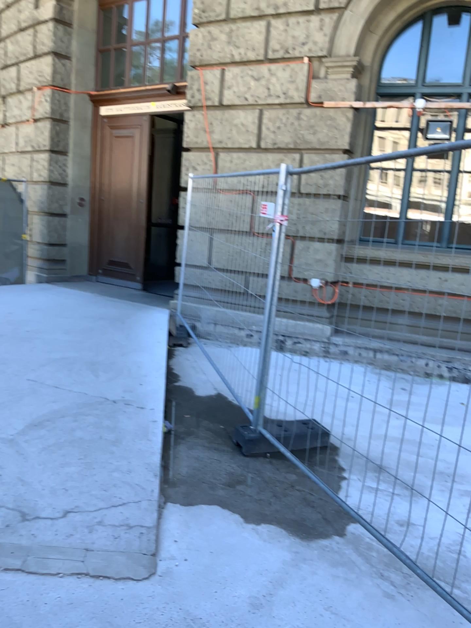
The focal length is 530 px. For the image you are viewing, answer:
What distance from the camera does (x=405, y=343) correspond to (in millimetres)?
2432

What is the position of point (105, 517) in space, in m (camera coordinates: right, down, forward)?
(-0.66, 1.03, 2.63)

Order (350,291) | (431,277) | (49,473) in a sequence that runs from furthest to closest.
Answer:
1. (49,473)
2. (350,291)
3. (431,277)

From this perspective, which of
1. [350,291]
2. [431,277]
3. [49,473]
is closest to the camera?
[431,277]

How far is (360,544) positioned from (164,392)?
2.28m

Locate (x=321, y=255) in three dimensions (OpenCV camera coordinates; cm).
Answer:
(49, -33, 302)

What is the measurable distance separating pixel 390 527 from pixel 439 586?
29.8 inches

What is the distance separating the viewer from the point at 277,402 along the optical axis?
461 centimetres

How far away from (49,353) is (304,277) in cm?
284

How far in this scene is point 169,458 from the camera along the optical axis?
346 centimetres

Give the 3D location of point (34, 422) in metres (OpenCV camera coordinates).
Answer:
(-1.38, 0.75, 3.59)

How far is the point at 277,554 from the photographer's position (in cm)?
254

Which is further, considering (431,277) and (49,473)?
(49,473)

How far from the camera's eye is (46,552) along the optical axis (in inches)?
92.7

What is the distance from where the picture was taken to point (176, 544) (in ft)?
8.34

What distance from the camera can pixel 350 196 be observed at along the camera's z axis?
279 centimetres

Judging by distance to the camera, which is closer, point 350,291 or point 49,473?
point 350,291

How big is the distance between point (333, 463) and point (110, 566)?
69.3 inches

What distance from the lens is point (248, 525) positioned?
2.78 m

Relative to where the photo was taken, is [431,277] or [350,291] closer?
[431,277]

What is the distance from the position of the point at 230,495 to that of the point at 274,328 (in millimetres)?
1129

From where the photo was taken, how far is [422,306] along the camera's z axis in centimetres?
232

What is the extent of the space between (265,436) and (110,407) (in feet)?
3.88
